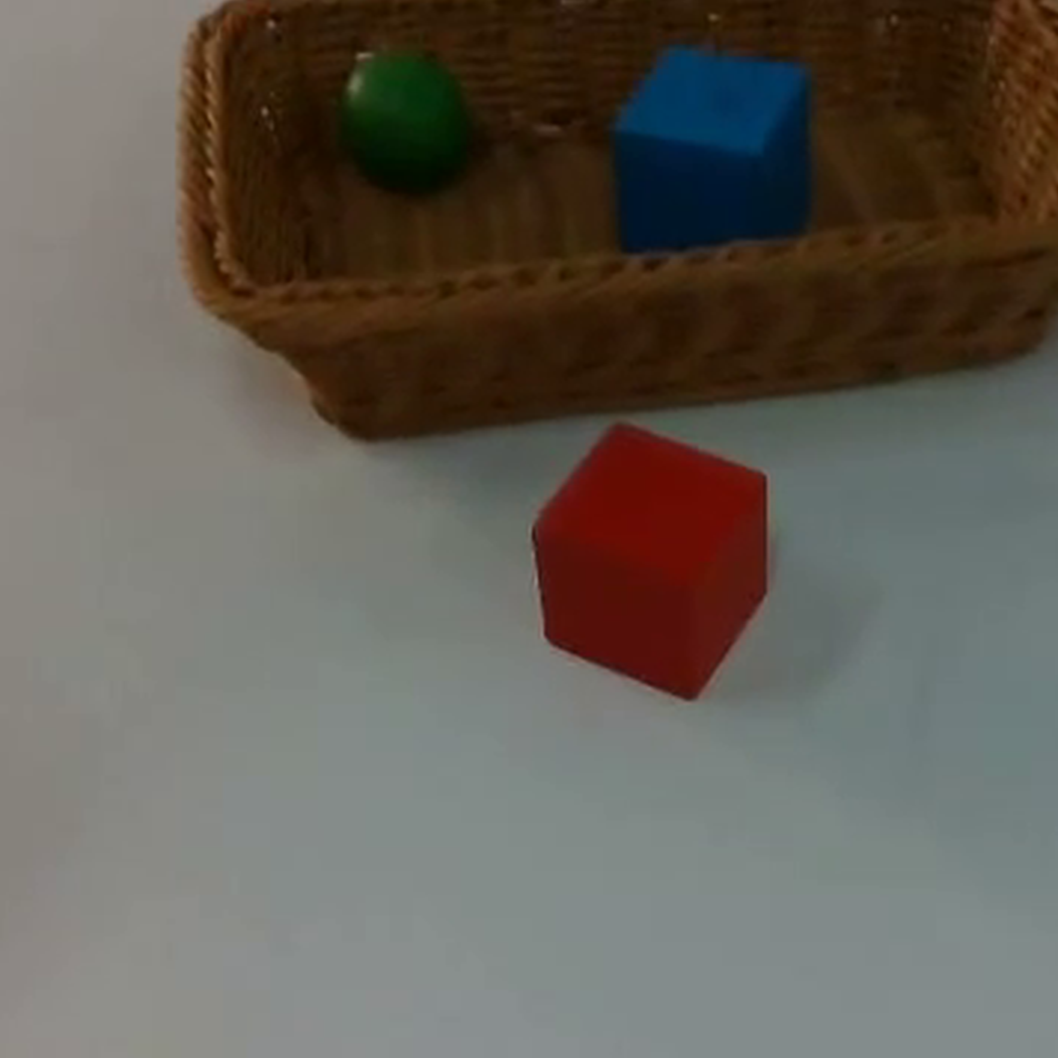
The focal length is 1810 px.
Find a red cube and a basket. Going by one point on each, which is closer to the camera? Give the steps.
Red cube: pixel (652, 557), depth ≈ 47.8 cm
Basket: pixel (658, 331), depth ≈ 54.8 cm
Comparison: 47.8 < 54.8
Closer to the camera: red cube
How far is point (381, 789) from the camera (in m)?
0.489
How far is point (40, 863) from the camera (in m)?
0.472
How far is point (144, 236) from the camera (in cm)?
65.0
